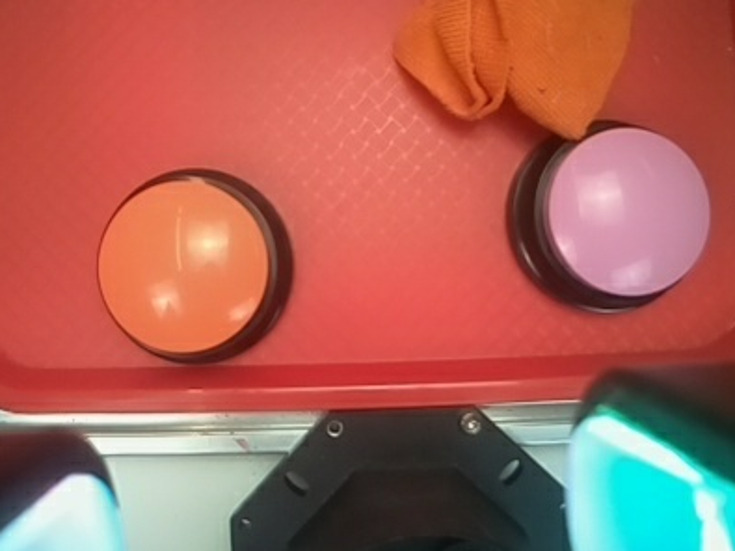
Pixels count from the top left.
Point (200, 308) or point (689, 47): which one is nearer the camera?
point (200, 308)
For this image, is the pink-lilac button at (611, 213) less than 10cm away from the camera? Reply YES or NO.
NO
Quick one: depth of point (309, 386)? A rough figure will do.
27cm
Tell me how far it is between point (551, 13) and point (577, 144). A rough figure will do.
6cm
